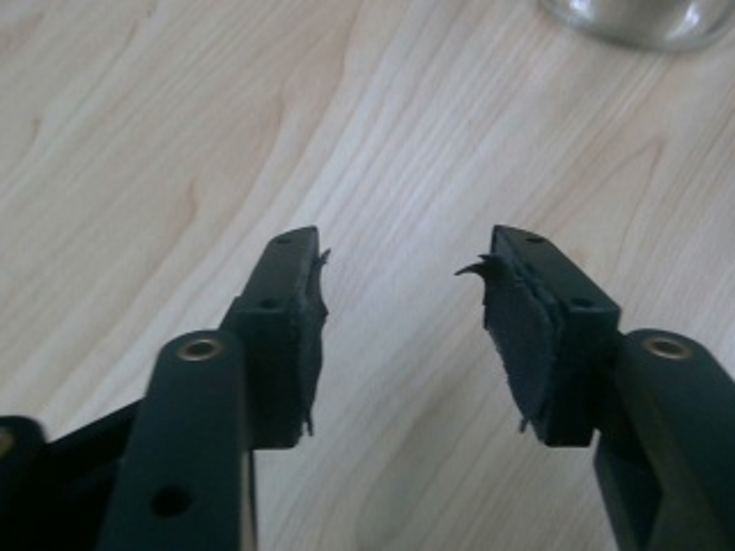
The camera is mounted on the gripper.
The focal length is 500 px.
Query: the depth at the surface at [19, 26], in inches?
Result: Around 10.1 inches.
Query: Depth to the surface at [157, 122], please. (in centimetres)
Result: It's about 20.9 centimetres away.
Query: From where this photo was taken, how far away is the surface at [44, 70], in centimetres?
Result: It's roughly 23.8 centimetres from the lens.
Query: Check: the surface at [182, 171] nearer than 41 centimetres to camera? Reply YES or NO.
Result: YES
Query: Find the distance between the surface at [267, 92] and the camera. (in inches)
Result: The depth is 8.0 inches.
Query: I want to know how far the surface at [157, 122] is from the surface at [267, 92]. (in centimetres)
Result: Around 4.9 centimetres, point to point.
